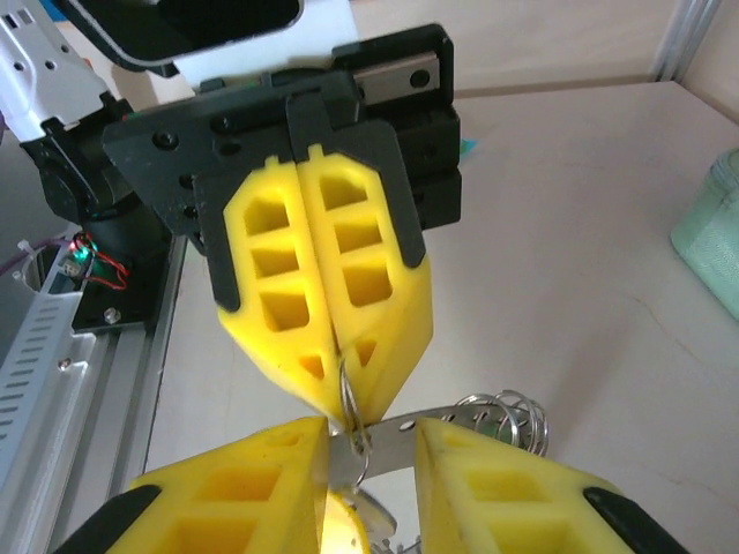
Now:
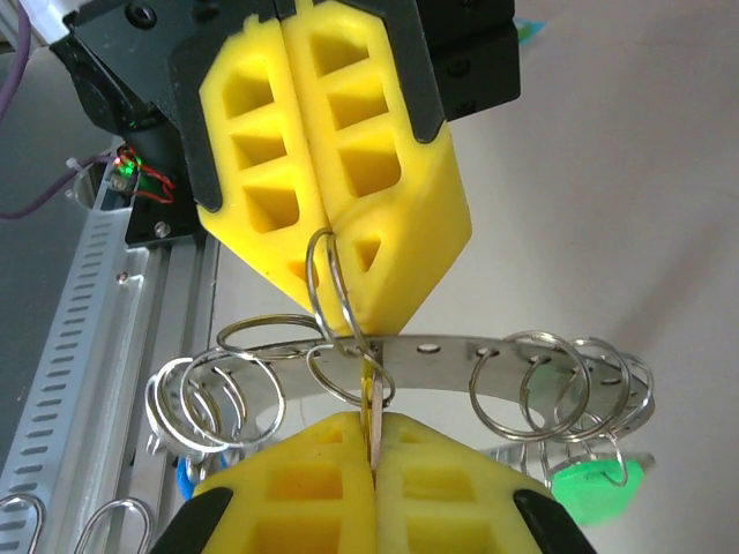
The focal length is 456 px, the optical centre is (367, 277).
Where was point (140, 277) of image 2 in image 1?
[84, 364]
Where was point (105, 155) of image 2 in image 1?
[59, 238]
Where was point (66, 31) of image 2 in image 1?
[42, 134]
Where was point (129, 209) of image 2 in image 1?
[79, 294]
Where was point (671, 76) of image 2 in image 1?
[583, 192]
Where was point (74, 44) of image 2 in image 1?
[49, 145]
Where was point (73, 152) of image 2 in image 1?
[23, 235]
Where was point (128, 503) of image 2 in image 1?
out of view
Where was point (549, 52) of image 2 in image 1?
[482, 165]
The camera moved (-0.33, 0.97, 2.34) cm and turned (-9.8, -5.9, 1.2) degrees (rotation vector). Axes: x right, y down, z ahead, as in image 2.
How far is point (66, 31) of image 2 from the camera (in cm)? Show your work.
Match in image 1: (42, 134)
Lens distortion: small
Without the rotation = (42, 134) rotated by (9.8, 5.9, -1.2) degrees = (86, 62)
Parallax in y = 62 - 31 = 31 px
Pixels from centre = 62 - 277 = -215 px
Depth = (focal length · move down - pixels from centre · move ahead) / parallax = (456 · 0.97 - (-215) · 2.34) / 31 = (442.32 - (-503.1)) / 31 = 945.42 / 31 = 30.5 cm
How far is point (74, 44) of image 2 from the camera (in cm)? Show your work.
Match in image 1: (49, 145)
Lens distortion: small
Without the rotation = (49, 145) rotated by (9.8, 5.9, -1.2) degrees = (94, 74)
Parallax in y = 74 - 44 = 30 px
Pixels from centre = 74 - 277 = -203 px
Depth = (focal length · move down - pixels from centre · move ahead) / parallax = (456 · 0.97 - (-203) · 2.34) / 30 = (442.32 - (-475.02)) / 30 = 917.34 / 30 = 30.6 cm
